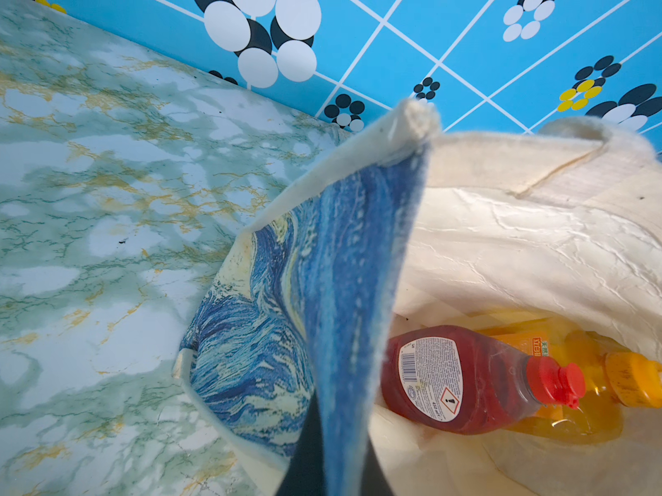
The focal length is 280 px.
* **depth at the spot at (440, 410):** 28cm
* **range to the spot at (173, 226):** 30cm
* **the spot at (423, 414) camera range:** 29cm
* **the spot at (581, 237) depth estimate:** 18cm
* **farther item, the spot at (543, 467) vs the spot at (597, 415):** the spot at (543, 467)
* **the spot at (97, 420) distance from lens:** 23cm
